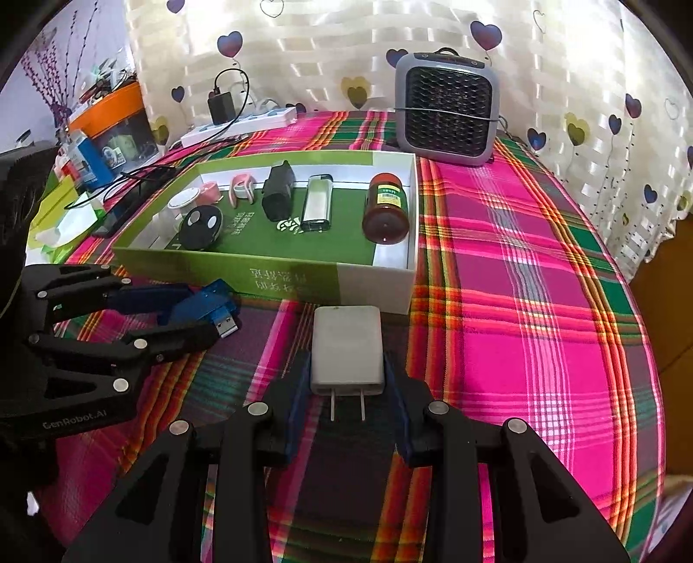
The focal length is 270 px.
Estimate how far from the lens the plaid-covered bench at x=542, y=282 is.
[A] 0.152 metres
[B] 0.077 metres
A
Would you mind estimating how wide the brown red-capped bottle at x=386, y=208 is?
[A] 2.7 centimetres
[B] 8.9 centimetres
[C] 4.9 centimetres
A
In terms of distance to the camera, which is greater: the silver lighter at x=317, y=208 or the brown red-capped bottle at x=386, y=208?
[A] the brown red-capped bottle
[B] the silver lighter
B
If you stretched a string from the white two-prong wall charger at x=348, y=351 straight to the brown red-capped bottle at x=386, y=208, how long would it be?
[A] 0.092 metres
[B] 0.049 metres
A
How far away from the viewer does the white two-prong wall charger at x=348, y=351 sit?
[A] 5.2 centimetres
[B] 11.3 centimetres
B
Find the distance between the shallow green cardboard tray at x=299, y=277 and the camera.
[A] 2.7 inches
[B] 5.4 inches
B
